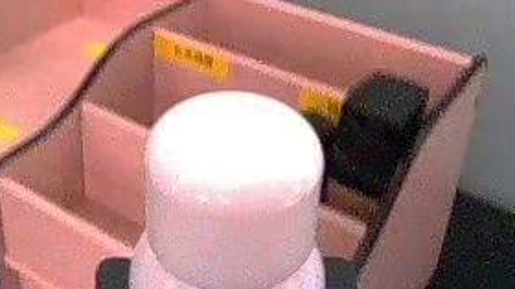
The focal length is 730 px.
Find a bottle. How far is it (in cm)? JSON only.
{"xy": [225, 267], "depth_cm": 12.8}
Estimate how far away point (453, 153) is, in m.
0.355
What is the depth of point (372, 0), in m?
0.487
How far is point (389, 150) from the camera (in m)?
0.294
